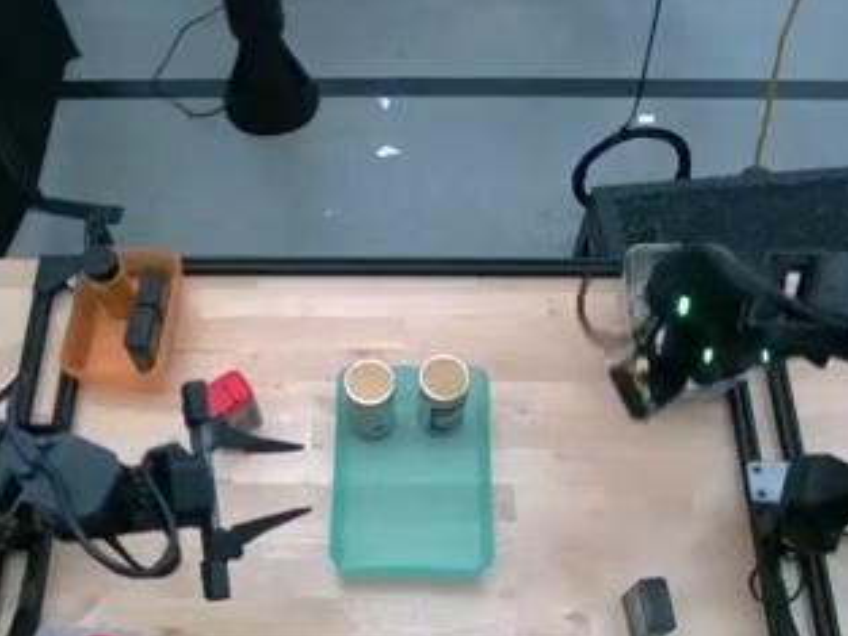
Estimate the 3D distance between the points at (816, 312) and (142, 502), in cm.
53.8
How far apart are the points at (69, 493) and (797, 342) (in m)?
0.546
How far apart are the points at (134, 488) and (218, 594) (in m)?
0.108
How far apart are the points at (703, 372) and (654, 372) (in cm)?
4.4
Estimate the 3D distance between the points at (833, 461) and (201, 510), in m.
0.656
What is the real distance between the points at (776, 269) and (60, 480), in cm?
56.7
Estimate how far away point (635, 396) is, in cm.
77.6
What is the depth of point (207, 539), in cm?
71.8
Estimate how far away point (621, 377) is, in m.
0.777
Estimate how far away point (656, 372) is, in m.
0.784
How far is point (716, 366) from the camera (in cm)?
76.1
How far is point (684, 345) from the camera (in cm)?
78.9
